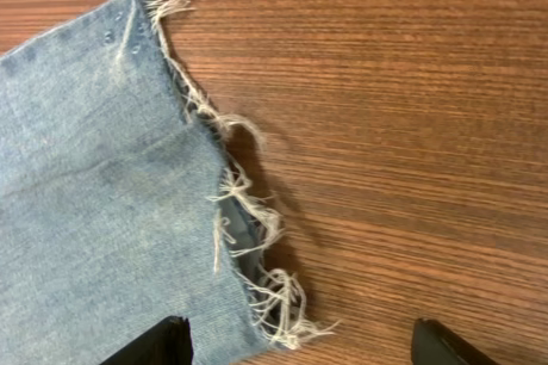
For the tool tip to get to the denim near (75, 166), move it 5 in to the left, 0 in up and 5 in forward.
